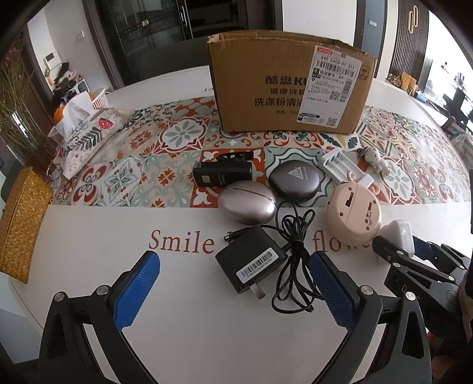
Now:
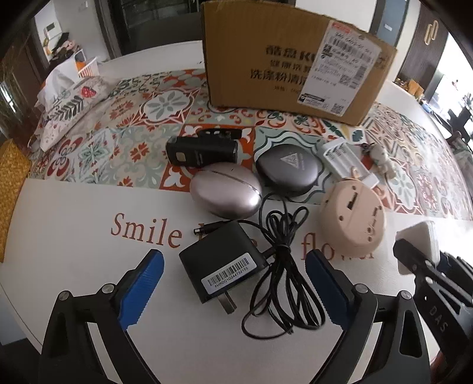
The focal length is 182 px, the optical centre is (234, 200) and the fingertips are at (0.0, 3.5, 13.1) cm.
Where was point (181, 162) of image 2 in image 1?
[207, 183]
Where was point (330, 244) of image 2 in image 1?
[336, 237]
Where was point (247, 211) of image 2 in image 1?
[266, 217]
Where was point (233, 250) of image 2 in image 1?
[258, 247]
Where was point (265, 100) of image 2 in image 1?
[269, 123]
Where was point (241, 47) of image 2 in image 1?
[244, 80]
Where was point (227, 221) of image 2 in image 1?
[251, 227]
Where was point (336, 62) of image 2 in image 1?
[325, 82]
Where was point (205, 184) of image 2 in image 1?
[230, 199]
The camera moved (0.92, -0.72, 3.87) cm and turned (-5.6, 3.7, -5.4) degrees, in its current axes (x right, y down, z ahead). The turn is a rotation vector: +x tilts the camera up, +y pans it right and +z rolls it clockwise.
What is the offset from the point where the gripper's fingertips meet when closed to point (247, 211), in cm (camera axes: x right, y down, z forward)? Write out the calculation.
In image 1: (266, 217)
Lens distortion: too large to triangulate
Depth ~ 14.7 cm
Right of the camera = (x - centre x) * depth / focal length = (247 - 234) * 14.7 / 182 = 1.1 cm
Down from the camera = (y - centre y) * depth / focal length = (211 - 200) * 14.7 / 182 = 0.9 cm
Offset = (right, down, depth) - fingertips = (1.1, 0.9, 14.7) - (0.0, 3.5, 13.1) = (1.1, -2.6, 1.6) cm
Between the fingers? no
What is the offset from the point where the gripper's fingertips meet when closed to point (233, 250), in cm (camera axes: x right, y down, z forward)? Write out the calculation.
In image 1: (258, 247)
Lens distortion: small
With the camera's turn undone = (258, 247) rotated by (5.6, -3.7, 5.4) degrees = (242, 230)
Shift in y = 230 - 250 = -20 px
Pixels from centre = 230 - 200 = 30 px
Depth = (focal length * move down - pixels from centre * move ahead) / shift = (182 * (-0.72) - 30 * 3.87) / (-20) = (-131.04 - 116.1) / (-20) = -247.14 / (-20) = 12.4 cm
Right of the camera = (x - centre x) * depth / focal length = (233 - 234) * 12.4 / 182 = -0.1 cm
Down from the camera = (y - centre y) * depth / focal length = (250 - 200) * 12.4 / 182 = 3.4 cm
Offset = (right, down, depth) - fingertips = (-0.1, 3.4, 12.4) - (0.0, 3.5, 13.1) = (-0.1, -0.1, -0.7) cm
Between the fingers? yes
